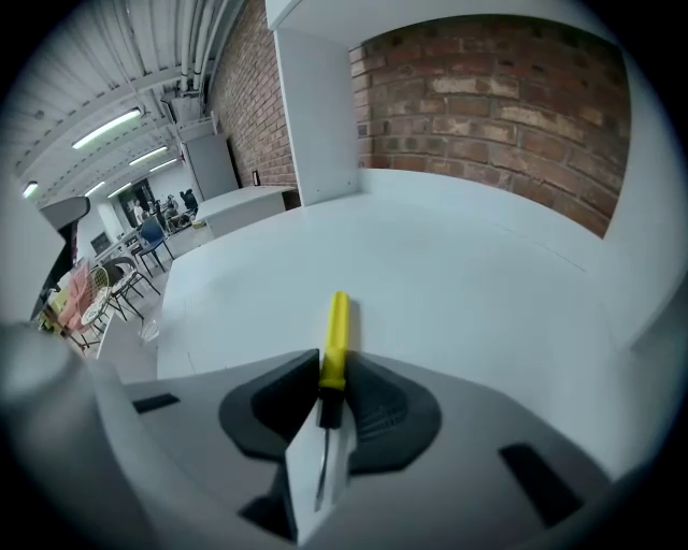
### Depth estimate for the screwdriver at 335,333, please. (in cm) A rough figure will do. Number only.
12

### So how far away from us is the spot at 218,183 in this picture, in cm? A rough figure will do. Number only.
168

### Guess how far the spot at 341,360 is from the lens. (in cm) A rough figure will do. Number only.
11

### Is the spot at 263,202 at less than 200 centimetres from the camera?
Yep.

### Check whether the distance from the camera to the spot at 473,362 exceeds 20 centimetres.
Nope.

